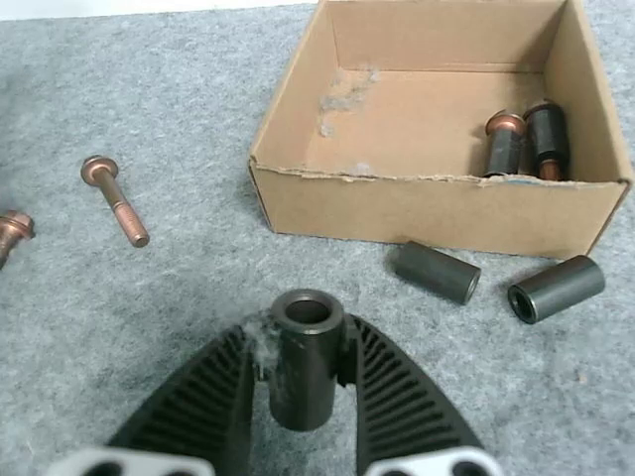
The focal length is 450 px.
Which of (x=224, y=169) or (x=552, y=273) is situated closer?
(x=552, y=273)

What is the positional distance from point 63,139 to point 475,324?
0.980 feet

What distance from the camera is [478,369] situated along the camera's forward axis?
0.589 feet

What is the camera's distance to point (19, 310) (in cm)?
22.6

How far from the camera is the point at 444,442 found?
8.2 cm

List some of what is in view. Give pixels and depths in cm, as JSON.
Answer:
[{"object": "dark grey cylindrical metal sleeve", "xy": [303, 381], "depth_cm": 11.6}]

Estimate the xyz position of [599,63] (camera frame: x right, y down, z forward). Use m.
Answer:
(0.128, -0.082, 0.211)

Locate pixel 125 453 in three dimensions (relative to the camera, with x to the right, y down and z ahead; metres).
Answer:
(-0.033, 0.035, 0.072)

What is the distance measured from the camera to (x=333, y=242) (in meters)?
0.23

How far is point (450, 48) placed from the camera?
295mm

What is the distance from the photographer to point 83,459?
0.227ft

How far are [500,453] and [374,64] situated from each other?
0.25 metres

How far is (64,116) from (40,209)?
100 millimetres

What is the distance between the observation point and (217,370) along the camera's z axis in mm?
99

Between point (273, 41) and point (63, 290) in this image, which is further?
point (273, 41)

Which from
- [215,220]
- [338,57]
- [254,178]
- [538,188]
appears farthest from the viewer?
[338,57]

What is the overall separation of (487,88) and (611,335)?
17.5 cm

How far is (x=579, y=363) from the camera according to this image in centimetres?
17.6
